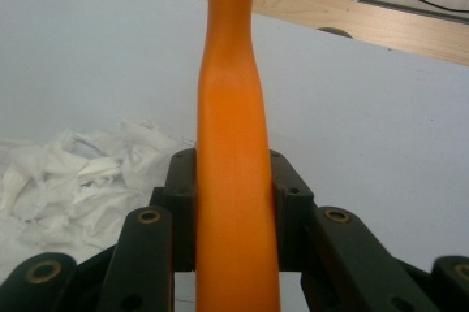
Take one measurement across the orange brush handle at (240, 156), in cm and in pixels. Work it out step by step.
True size: about 2.3 cm
Edge pixels: (198, 156), (269, 156)
Size in pixels = 269 - 198 = 71 px
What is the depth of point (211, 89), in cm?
10.8
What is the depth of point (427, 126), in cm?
20.8
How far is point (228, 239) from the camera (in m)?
0.077
